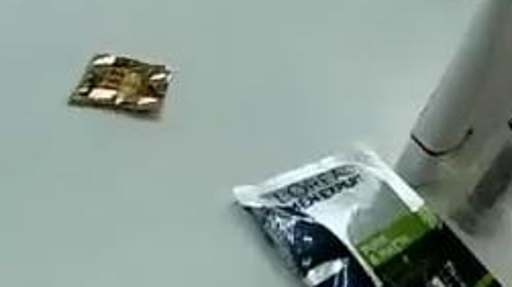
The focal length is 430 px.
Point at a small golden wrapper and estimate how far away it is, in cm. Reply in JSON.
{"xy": [117, 82], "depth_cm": 30.6}
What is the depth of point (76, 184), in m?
0.231
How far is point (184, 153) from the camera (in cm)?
26.7
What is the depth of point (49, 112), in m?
0.270
